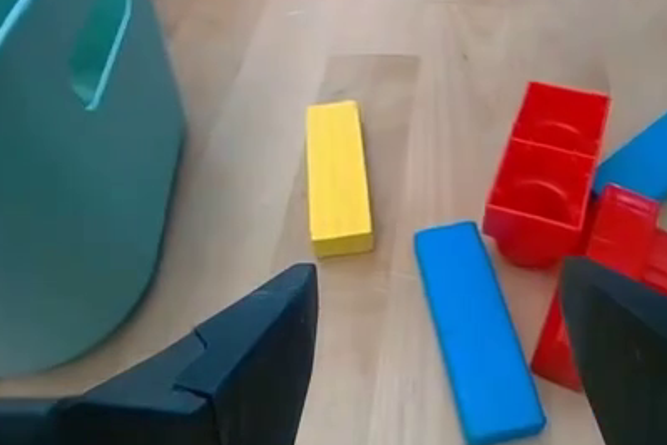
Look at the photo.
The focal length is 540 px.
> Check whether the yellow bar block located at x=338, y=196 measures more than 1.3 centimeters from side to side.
yes
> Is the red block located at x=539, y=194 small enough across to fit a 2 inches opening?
yes
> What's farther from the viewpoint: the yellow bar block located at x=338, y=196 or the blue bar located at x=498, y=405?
the yellow bar block
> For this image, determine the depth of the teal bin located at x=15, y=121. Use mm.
131 millimeters
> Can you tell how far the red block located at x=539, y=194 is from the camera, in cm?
18.6 centimeters
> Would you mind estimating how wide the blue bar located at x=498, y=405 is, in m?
0.024 meters
